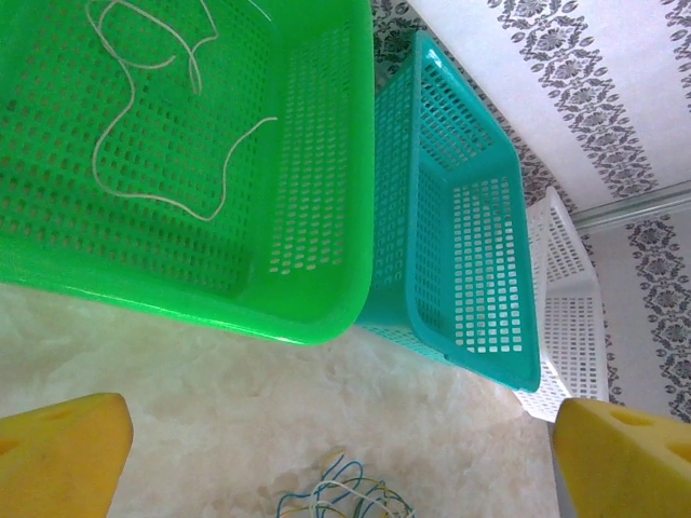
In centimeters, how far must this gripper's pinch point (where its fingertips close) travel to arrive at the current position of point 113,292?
12.5

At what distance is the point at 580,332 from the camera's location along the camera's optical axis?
0.745 m

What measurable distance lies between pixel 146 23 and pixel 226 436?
12.35 inches

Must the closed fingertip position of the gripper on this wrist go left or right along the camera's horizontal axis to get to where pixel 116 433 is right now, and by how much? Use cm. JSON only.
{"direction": "left", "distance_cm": 4.8}

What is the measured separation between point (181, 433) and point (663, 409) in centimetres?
77.1

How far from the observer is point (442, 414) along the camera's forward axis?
500 mm

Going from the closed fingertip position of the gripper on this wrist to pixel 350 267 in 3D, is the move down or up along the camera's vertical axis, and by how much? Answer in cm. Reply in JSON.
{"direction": "up", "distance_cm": 3.1}

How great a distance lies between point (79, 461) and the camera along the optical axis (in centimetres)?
7.8

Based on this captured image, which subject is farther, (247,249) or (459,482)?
(459,482)

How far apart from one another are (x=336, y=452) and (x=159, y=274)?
214mm

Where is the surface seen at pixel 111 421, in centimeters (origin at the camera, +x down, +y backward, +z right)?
(3.3, -8.9, -4.8)

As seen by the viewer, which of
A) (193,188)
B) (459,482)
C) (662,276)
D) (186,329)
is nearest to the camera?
(186,329)

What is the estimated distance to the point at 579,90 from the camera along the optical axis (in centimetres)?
55.4

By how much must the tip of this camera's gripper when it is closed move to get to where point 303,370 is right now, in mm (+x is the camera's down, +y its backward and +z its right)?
(58, -270, -30)

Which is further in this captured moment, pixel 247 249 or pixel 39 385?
pixel 247 249

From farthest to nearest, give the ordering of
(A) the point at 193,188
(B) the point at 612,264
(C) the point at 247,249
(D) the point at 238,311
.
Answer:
(B) the point at 612,264, (C) the point at 247,249, (A) the point at 193,188, (D) the point at 238,311

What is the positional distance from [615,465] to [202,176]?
313 millimetres

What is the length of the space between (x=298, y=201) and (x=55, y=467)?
29.1 centimetres

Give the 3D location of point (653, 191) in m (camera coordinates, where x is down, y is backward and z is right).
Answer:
(-0.129, -0.761, 0.572)

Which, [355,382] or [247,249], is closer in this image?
[247,249]

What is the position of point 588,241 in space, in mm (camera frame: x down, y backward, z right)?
(-43, -845, 503)

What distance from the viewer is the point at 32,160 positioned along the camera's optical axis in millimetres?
245

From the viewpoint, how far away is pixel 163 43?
32.8 cm

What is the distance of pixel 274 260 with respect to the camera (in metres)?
0.340

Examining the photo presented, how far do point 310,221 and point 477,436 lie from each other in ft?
1.292

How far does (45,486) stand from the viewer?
0.229 ft

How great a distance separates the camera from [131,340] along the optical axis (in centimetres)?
26.7
